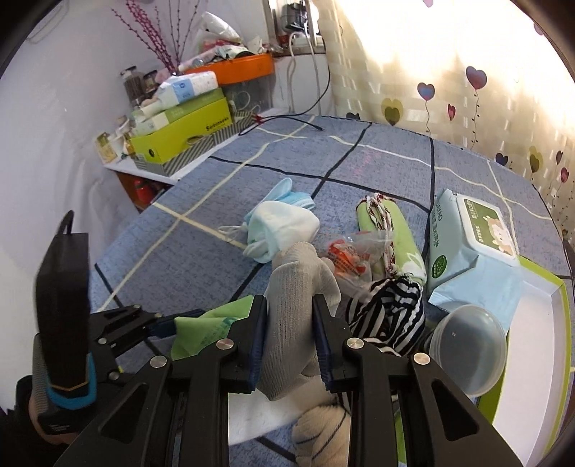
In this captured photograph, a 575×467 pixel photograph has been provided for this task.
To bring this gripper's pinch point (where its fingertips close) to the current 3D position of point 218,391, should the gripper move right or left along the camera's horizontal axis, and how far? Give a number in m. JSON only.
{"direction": "left", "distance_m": 0.022}

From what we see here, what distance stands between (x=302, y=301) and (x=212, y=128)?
2.011ft

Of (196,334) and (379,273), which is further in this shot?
(379,273)

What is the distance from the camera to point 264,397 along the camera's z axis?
132 millimetres

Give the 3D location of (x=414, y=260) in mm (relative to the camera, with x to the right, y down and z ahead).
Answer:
(121, 15, 184)

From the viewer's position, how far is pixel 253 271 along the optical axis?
0.764ft

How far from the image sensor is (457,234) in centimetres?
15.9

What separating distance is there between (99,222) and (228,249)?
1019 mm

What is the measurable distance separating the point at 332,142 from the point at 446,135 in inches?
13.15

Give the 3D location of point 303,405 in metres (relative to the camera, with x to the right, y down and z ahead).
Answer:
(0.012, 0.113, 0.125)

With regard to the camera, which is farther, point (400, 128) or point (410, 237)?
point (400, 128)

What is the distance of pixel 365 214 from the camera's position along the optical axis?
0.230m

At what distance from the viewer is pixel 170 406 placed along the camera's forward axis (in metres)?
0.053

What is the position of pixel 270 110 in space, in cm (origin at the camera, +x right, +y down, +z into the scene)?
(-5.6, -47.1, 67.6)

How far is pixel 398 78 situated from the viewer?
375mm

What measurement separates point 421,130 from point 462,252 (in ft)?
1.486

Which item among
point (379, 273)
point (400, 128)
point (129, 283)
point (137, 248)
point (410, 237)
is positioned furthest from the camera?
point (400, 128)

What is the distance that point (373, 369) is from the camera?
2.38 inches

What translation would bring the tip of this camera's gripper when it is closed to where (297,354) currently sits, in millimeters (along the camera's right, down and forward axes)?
(4, 17, -31)

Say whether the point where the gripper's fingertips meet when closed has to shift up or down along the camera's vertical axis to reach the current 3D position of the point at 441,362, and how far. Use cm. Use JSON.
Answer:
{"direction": "down", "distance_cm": 3.8}

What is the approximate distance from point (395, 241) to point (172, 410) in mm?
211

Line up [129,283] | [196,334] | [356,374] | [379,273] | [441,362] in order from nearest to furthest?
[356,374] < [441,362] < [196,334] < [379,273] < [129,283]

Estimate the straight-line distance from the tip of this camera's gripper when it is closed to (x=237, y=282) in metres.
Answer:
0.111

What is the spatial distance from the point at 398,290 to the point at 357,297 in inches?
1.37

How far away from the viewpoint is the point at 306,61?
20.59 inches

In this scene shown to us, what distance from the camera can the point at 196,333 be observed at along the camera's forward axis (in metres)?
0.153

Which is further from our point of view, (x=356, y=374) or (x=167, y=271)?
(x=167, y=271)
